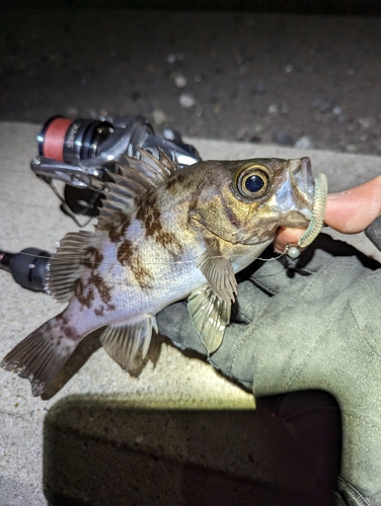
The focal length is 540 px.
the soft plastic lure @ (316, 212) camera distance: 21.9 centimetres
